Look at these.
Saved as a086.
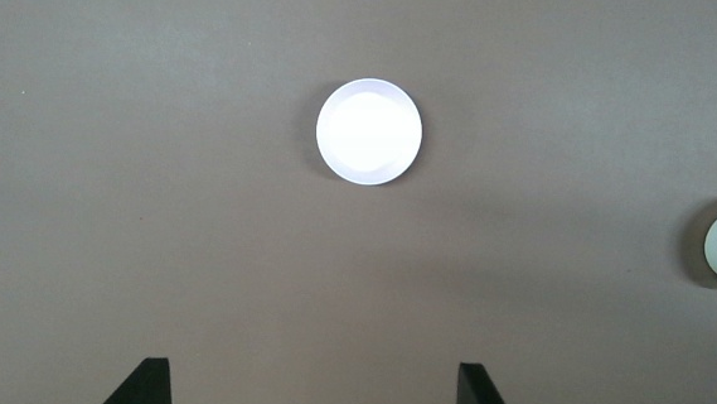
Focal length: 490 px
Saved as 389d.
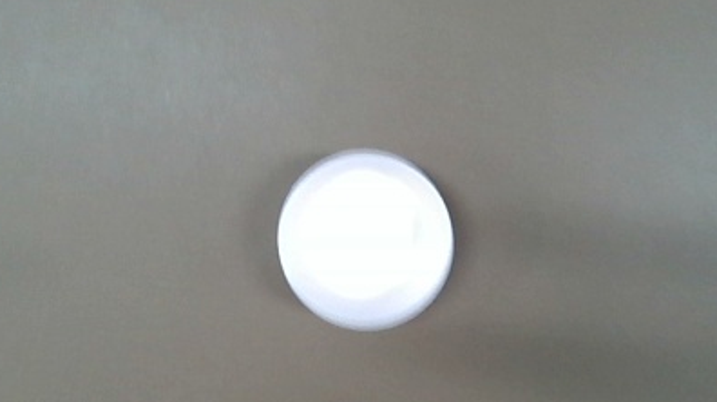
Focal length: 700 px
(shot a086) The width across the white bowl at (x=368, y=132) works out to 124 mm.
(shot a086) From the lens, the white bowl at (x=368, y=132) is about 583 mm away.
